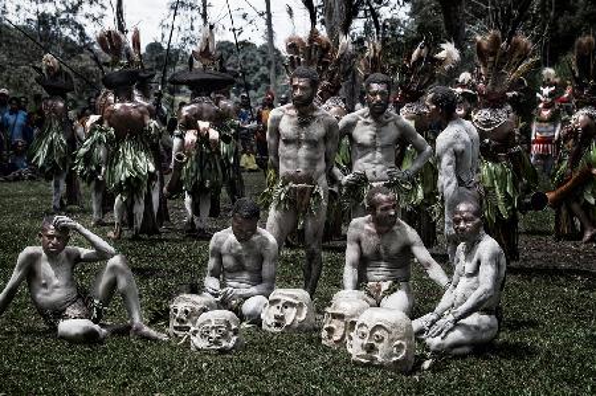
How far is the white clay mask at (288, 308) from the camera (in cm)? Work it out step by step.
Edge pixels: (261, 313), (315, 313)
True size ≈ 36.8 cm
Size in pixels = 315 − 261 = 54 px
Focal length ≈ 940 px
Distance = focal length × true size ÷ size in pixels = 940 × 36.8 ÷ 54 = 640.6 cm
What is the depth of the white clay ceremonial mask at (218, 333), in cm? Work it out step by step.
Edge pixels: (189, 330), (241, 330)
True size ≈ 31.9 cm
Size in pixels = 241 − 189 = 52 px
Distance = focal length × true size ÷ size in pixels = 940 × 31.9 ÷ 52 = 576.7 cm
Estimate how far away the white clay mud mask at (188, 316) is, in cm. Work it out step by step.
Edge pixels: (169, 333), (213, 297)
True size ≈ 37.9 cm
Size in pixels = √((213 − 169)² + (333 − 297)²) = 57 px
Distance = focal length × true size ÷ size in pixels = 940 × 37.9 ÷ 57 = 625.0 cm
